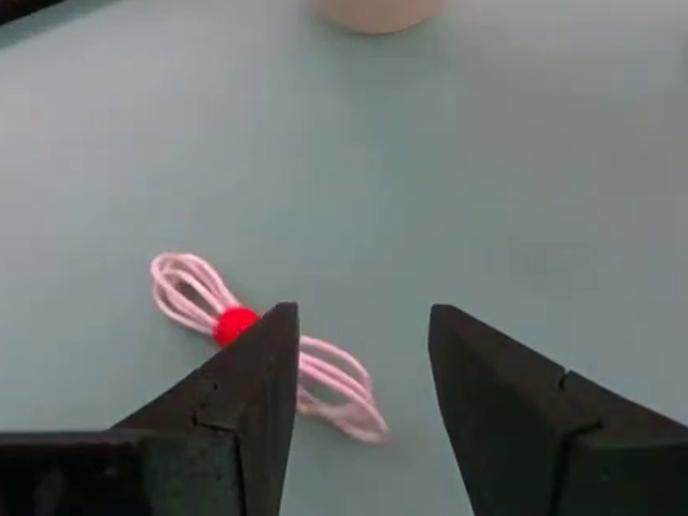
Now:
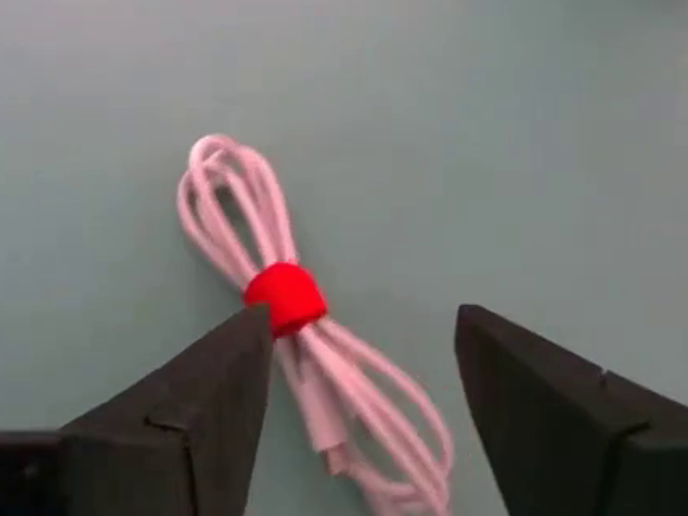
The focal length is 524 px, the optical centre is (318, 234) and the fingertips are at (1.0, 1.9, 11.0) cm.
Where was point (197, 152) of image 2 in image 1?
[155, 266]
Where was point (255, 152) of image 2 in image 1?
[192, 255]
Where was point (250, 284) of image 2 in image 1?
[215, 328]
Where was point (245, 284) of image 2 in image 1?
[211, 329]
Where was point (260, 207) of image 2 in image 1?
[208, 287]
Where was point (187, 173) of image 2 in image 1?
[155, 281]
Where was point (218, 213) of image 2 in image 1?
[182, 297]
